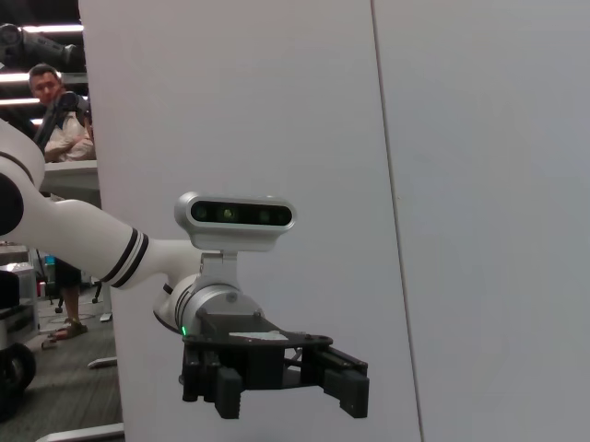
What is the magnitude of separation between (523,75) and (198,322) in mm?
661

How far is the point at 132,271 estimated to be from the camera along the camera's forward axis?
602 millimetres

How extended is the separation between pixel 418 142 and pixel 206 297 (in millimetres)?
466

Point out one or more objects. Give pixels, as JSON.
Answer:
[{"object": "person", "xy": [66, 136]}]

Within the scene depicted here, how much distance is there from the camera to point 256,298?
2.649 feet

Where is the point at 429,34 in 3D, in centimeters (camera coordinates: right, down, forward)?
(19.7, -28.9, 86.5)

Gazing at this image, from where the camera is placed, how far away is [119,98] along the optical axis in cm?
79.4

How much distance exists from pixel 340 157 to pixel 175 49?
0.935 feet

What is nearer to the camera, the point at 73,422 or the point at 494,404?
the point at 494,404

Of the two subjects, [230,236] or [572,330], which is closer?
[230,236]

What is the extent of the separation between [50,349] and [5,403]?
114.1cm

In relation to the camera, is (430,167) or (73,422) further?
(73,422)

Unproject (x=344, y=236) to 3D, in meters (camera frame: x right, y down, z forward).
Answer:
(0.064, 0.021, 0.831)

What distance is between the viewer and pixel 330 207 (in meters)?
0.83

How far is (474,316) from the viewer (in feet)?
2.80

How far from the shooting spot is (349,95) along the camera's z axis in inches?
33.20

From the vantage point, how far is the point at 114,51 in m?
0.80

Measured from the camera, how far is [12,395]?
2707 mm
